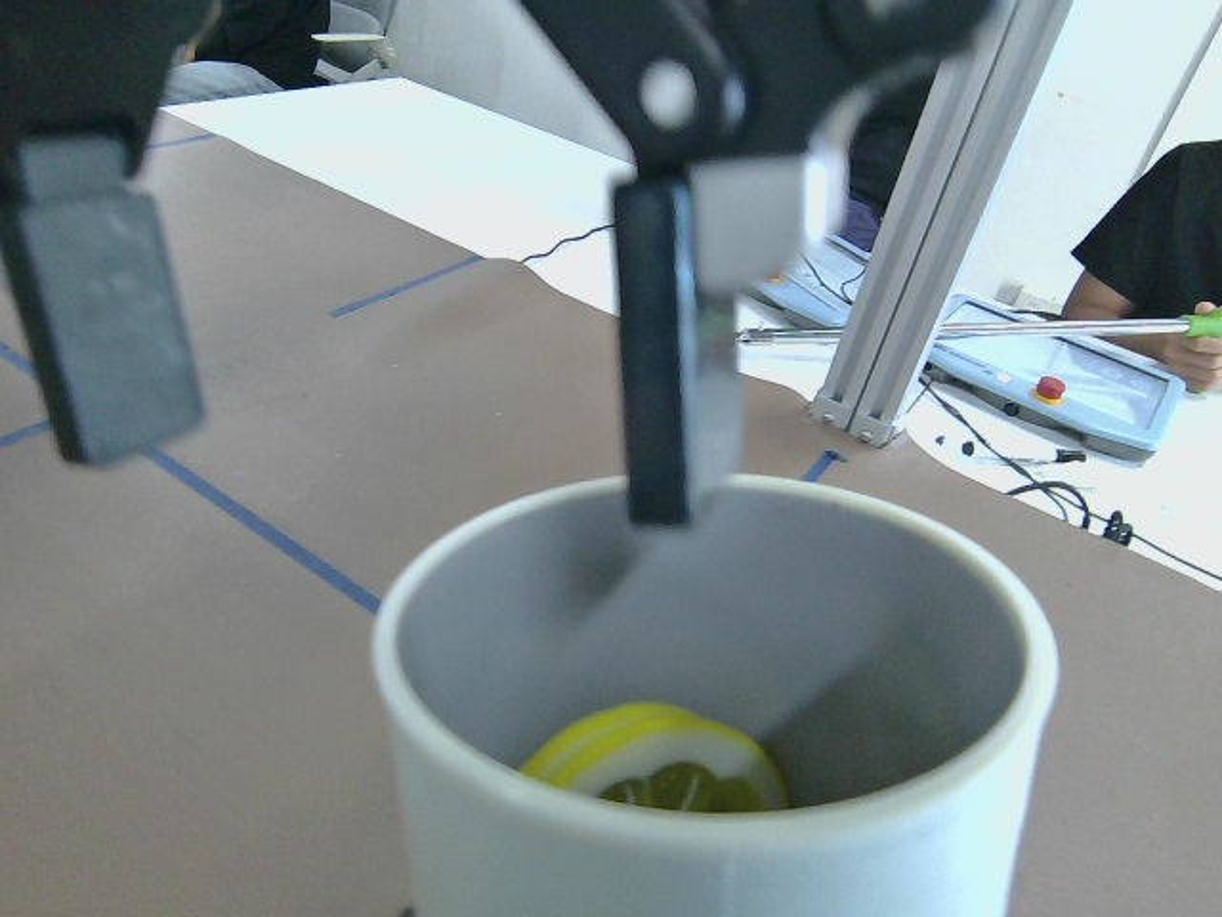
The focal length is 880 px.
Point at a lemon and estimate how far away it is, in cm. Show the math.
Pixel: (655, 755)
Endpoints: (545, 744), (775, 766)
Size in the image = √((775 - 545)² + (766 - 744)²) = 231 px
Physical size ≈ 4.4 cm
Distance from the camera = focal length · physical size / size in the image = 880 · 4.4 / 231 = 16.8 cm
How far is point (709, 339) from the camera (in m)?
0.110
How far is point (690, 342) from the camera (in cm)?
10.6
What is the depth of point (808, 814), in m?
0.093
